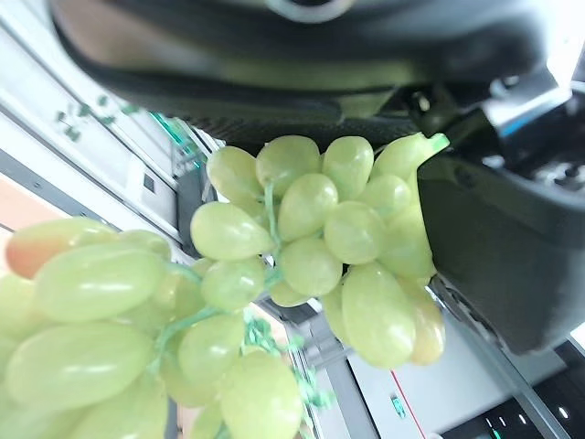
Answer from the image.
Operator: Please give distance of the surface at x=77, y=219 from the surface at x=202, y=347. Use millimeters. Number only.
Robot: 60
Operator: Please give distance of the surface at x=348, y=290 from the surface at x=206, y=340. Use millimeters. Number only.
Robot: 41
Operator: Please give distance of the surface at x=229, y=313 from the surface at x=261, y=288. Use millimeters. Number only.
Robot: 12
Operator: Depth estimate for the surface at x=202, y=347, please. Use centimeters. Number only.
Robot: 7.4
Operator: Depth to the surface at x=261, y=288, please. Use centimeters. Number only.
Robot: 8.3
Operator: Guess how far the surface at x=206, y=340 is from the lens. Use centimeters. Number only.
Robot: 7.4
